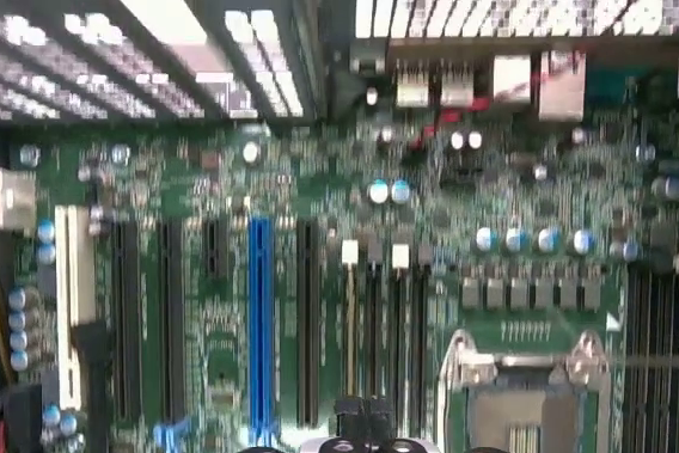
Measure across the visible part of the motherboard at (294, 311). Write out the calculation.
True size ≈ 27.1 cm
Edges: (14, 328), (627, 292)
Size in pixels = √((627 − 14)² + (328 − 292)²) = 614 px
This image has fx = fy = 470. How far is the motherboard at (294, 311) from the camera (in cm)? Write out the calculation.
Depth = focal length × true size ÷ size in pixels = 470 × 27.1 ÷ 614 = 20.7 cm
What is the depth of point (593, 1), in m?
0.140
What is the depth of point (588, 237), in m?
0.198
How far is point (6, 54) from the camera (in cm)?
13.1
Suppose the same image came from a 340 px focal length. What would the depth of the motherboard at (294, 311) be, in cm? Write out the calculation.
Depth = focal length × true size ÷ size in pixels = 340 × 27.1 ÷ 614 = 15.0 cm
